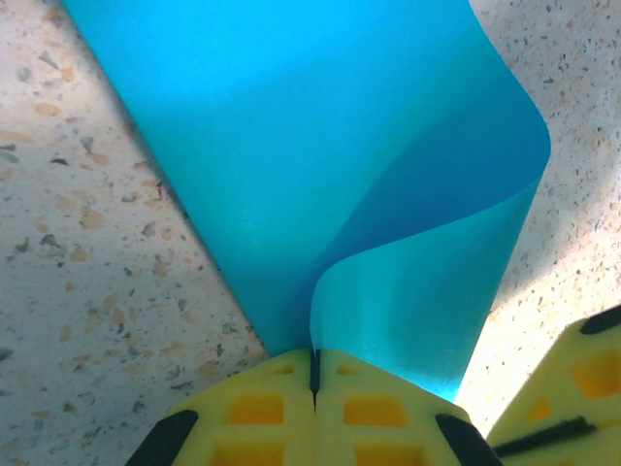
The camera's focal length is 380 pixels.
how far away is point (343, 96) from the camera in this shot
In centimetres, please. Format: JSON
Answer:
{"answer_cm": 9.0}
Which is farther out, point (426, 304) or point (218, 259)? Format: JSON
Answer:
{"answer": "point (426, 304)"}
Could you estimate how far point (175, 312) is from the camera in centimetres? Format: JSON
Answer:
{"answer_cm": 7.8}
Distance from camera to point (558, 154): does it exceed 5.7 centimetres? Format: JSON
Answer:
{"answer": true}
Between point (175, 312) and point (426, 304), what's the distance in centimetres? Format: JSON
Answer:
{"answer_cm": 6.9}
